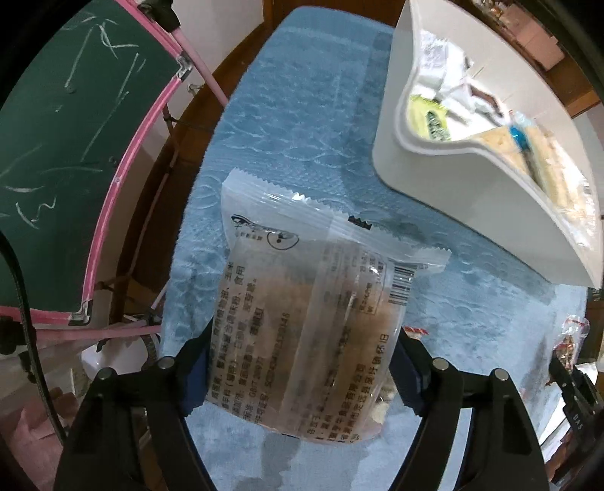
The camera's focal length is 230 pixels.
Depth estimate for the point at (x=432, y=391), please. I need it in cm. 6.2 centimetres
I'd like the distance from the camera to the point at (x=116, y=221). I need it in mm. 616 millimetres
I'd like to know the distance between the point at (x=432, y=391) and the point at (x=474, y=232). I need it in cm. 14.8 centimetres
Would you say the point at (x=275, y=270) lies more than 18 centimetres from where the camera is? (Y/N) N
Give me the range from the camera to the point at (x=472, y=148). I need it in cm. 6.8 centimetres
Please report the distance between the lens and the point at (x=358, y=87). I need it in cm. 15.3 centimetres
